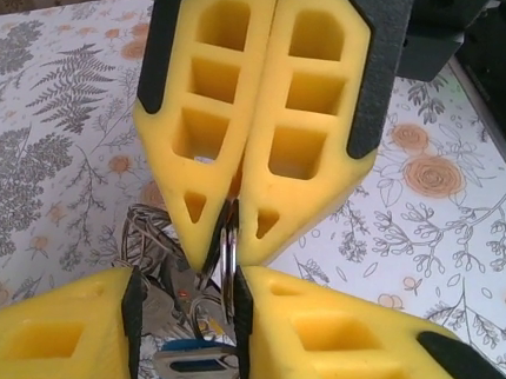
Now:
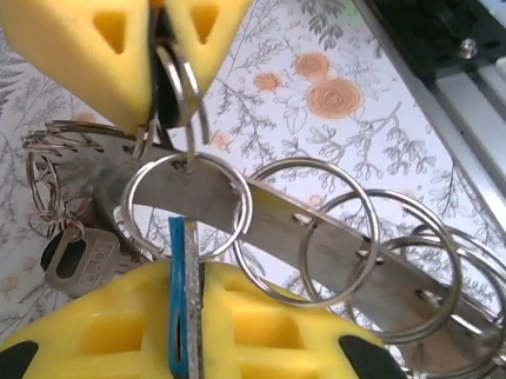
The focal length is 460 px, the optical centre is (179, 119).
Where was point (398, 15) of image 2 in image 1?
out of view
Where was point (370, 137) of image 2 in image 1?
[472, 225]
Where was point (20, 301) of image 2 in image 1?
hidden
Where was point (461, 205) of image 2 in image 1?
out of view
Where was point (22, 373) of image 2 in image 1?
on the gripper
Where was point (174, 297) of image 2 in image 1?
on the gripper
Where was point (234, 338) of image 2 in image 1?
on the gripper
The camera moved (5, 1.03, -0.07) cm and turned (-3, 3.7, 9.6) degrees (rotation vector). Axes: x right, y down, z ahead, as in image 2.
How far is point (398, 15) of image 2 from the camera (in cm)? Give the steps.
Match in image 1: out of view, so can't triangulate
Depth ~ 37.2 cm
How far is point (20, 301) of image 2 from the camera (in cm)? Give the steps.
Match in image 1: hidden, so can't triangulate
Depth ~ 30.6 cm
